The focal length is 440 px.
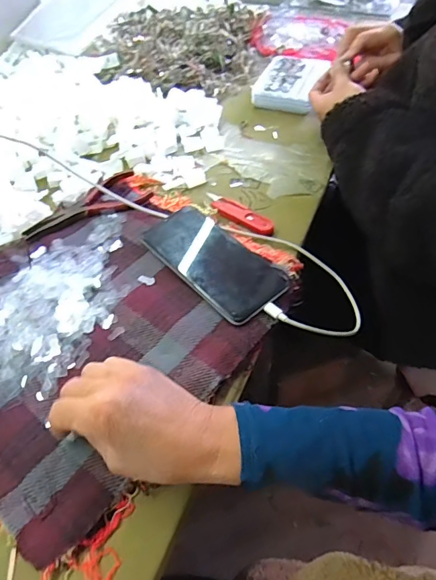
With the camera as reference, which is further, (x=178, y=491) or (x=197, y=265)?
(x=197, y=265)

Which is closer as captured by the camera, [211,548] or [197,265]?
[197,265]

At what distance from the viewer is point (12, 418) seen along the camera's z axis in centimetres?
36.8

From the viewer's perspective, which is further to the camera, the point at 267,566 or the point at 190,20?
the point at 190,20

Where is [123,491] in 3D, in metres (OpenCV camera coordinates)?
(-0.071, 0.151, 0.331)

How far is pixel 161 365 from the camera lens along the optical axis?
0.389 m

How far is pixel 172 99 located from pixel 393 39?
32.1cm

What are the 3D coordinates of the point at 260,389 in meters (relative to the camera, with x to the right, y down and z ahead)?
(0.105, 0.245, 1.089)

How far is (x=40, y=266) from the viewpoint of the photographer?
46.2cm

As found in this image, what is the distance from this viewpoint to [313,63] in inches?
29.16

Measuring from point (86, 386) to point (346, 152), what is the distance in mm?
406

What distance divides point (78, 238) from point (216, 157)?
229mm

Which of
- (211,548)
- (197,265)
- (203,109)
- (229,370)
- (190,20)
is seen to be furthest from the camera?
(211,548)

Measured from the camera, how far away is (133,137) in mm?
628

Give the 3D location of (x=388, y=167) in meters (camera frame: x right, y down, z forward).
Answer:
(0.185, -0.133, 0.480)

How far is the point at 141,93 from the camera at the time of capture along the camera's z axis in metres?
0.665

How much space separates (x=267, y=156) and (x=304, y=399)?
2.717 ft

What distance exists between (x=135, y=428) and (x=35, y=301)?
0.659ft

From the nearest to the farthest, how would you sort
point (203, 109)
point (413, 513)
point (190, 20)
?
point (413, 513)
point (203, 109)
point (190, 20)

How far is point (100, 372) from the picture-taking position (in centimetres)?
33.3

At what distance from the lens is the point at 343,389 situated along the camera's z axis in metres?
1.235

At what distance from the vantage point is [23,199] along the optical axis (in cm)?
55.5

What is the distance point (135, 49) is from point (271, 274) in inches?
19.30
